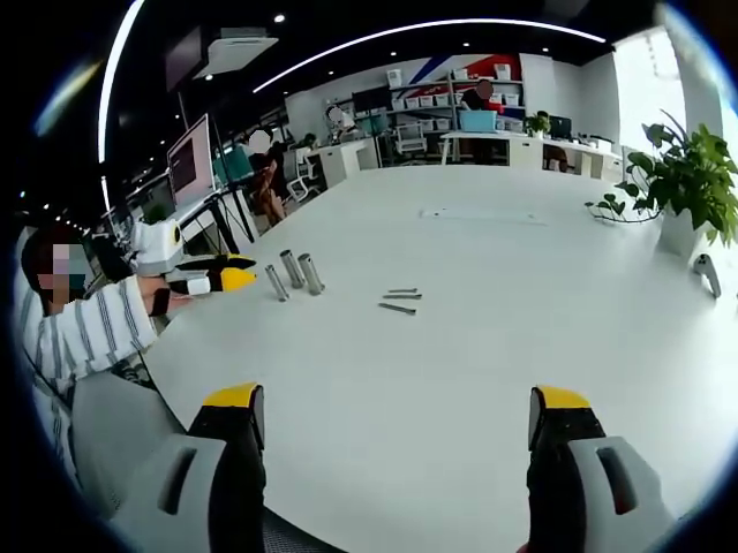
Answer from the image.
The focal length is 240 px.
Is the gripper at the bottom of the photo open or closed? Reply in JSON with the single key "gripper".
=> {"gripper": "open"}
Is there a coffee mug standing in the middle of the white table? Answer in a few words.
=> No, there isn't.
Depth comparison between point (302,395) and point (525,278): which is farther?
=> point (525,278)
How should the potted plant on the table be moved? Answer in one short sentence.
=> Hold it by the pot and keep it upright, so the leaves aren't crushed and no soil spills.
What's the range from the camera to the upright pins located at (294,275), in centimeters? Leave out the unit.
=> 38.2
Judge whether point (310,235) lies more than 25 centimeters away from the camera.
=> Yes
